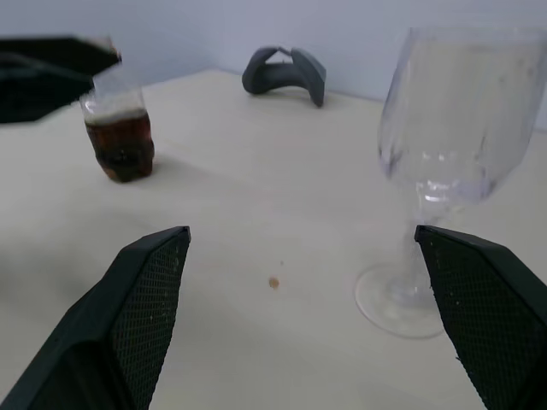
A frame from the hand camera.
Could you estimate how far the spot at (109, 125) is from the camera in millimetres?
343
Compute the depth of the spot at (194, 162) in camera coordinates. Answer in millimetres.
433
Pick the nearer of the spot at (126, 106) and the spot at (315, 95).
spot at (126, 106)
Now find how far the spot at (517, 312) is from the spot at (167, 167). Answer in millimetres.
406
